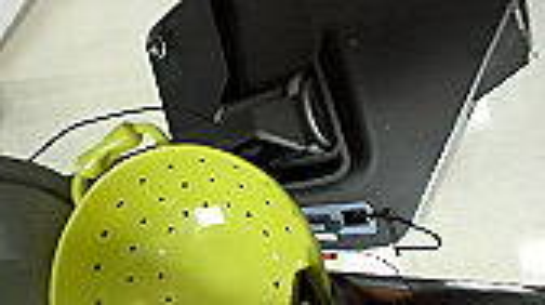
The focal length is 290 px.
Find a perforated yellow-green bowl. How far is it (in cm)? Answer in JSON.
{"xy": [189, 235], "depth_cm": 16.7}
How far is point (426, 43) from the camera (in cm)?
37.2
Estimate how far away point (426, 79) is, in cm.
37.7
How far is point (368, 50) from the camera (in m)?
0.407
